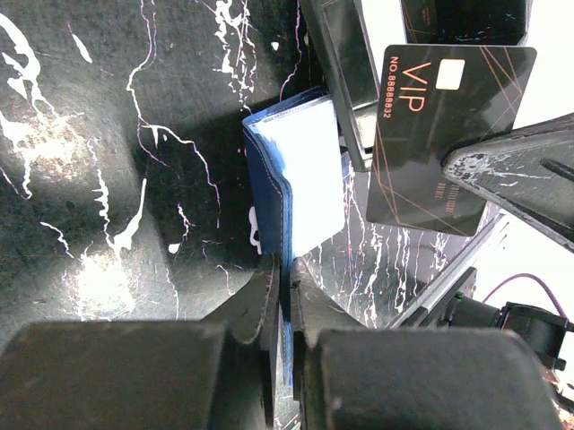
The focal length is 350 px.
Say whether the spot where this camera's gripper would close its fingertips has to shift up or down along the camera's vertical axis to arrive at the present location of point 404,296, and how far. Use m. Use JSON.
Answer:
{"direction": "down", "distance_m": 0.073}

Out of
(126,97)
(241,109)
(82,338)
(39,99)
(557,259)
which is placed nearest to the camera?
(82,338)

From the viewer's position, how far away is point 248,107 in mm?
195

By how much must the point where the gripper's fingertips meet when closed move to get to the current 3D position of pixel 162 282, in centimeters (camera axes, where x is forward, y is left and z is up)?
(3.1, 6.3, -1.4)

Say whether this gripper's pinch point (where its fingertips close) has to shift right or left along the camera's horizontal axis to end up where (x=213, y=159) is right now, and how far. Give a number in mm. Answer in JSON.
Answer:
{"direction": "left", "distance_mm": 38}

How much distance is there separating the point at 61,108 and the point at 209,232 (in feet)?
0.296

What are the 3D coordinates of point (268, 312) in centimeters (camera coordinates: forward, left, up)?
(8.6, 0.5, -2.3)

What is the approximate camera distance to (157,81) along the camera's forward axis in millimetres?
156

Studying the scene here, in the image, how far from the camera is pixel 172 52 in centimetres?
15.8

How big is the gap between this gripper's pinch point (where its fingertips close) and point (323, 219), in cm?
9.4

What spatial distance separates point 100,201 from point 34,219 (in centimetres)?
2.5

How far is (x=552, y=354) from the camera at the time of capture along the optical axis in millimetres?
407

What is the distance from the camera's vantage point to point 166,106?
161 mm

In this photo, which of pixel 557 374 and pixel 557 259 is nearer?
pixel 557 374

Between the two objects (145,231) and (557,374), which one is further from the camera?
(557,374)

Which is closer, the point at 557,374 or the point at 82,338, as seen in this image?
the point at 82,338

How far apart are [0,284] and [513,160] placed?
0.206 metres

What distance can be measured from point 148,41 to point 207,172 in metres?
0.065

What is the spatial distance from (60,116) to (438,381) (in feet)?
0.502

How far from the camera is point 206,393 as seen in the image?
30 millimetres

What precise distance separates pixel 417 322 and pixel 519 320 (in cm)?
13.8

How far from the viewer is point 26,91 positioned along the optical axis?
0.124 metres

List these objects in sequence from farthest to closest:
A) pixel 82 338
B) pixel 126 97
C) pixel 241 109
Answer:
pixel 241 109 > pixel 126 97 > pixel 82 338

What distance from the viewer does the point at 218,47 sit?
173 mm

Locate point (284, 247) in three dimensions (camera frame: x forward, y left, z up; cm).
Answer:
(12.8, 0.1, -1.1)

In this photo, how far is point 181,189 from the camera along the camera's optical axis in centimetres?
17.6

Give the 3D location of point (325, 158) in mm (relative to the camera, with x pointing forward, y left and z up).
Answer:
(221, -23, 38)
